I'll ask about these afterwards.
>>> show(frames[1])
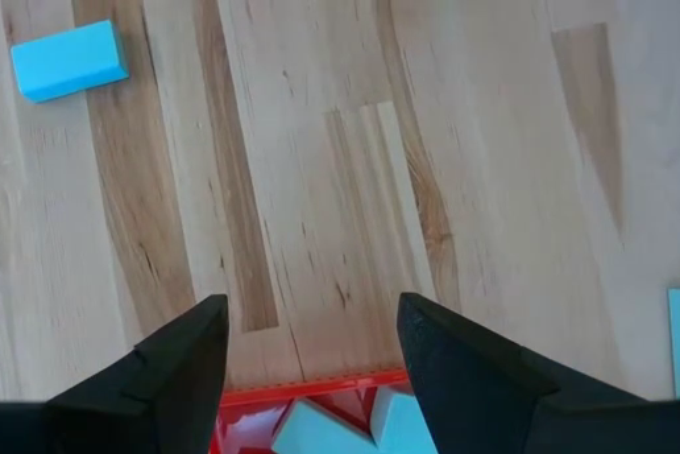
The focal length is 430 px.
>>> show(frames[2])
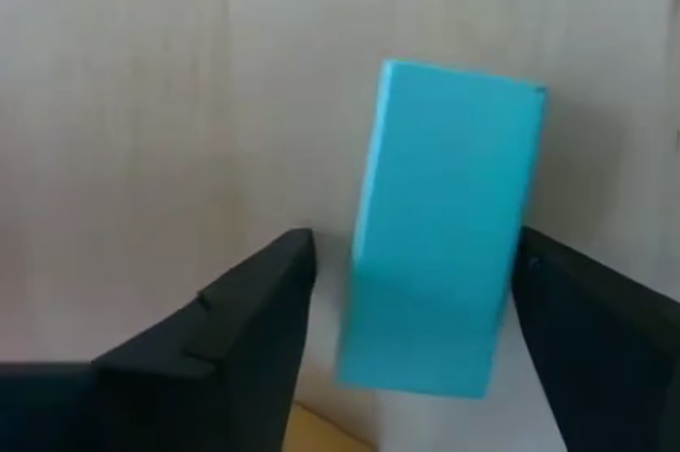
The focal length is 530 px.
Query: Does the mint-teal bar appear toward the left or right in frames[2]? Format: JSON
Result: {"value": "right"}
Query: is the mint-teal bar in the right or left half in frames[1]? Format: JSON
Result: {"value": "left"}
